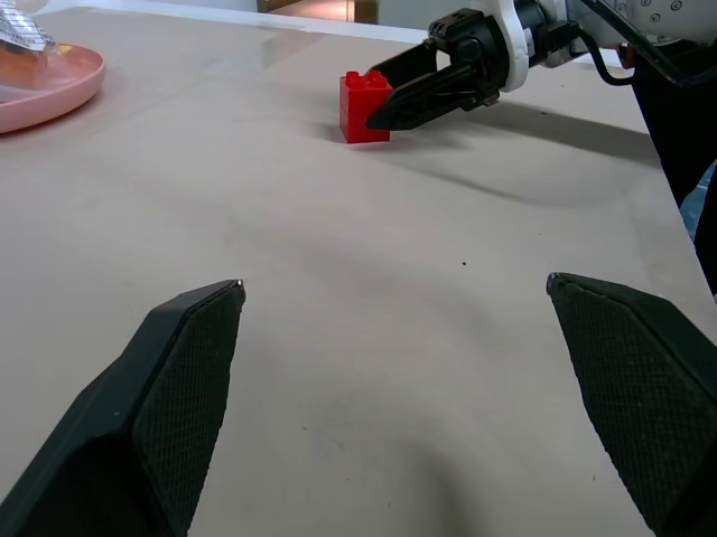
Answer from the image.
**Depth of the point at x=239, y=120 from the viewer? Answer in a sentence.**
Relative to the camera, the point at x=239, y=120 sits at a depth of 0.338 m.

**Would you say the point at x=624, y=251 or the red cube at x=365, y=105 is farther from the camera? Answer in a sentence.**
Of the two, the point at x=624, y=251 and the red cube at x=365, y=105, the farther is the red cube at x=365, y=105.

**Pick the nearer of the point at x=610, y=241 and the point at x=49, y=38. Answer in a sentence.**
Checking the point at x=610, y=241 against the point at x=49, y=38, the one with less depth is the point at x=610, y=241.

